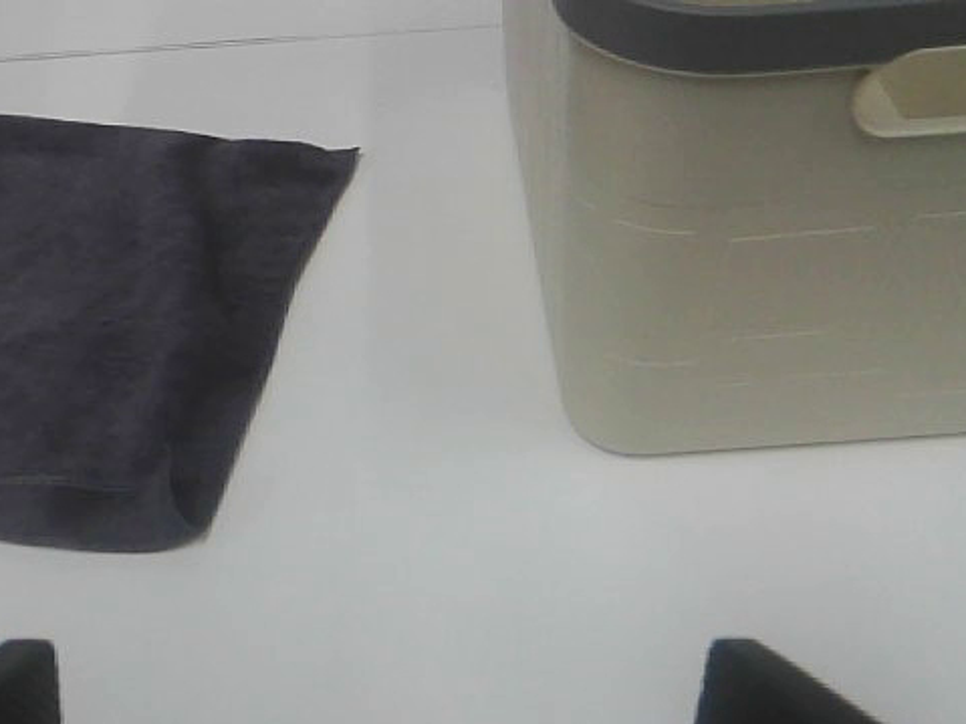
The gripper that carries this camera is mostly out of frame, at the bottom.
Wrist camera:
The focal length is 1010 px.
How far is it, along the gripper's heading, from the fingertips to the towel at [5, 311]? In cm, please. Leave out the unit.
39.3
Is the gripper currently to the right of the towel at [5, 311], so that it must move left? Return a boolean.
true
